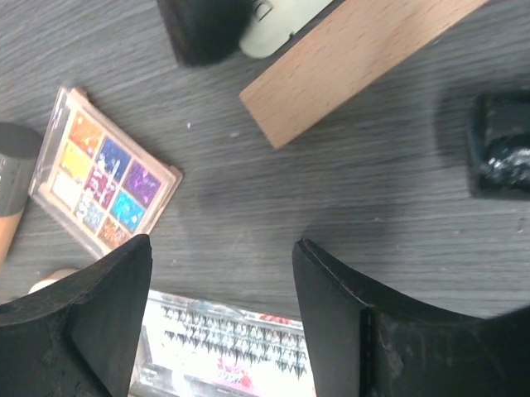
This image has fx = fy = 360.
Work out how far the lash tray @ [229, 347] is from the camera's viewpoint. Use cm. Leave out the unit.

18.7

How far apart, point to point, are the lash tray @ [229, 347] and the colourful palette @ [103, 178] (cm)? Leave out the unit.

10.9

Can you estimate how wide the colourful palette @ [103, 178] actually is (cm)? Leave out the unit.

7.3

